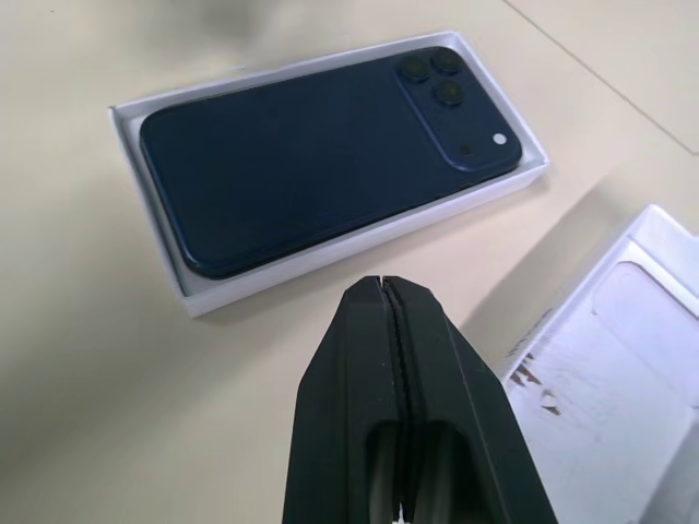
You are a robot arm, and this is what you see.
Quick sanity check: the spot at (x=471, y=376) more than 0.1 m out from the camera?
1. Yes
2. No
2
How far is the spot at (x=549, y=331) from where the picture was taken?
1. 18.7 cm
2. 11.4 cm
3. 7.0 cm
1
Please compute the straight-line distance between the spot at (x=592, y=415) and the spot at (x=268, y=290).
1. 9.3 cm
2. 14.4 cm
2
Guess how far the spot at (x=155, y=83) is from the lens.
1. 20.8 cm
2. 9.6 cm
1
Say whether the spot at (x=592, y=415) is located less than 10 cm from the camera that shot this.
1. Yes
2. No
2
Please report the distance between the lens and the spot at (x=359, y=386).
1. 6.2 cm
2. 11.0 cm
1
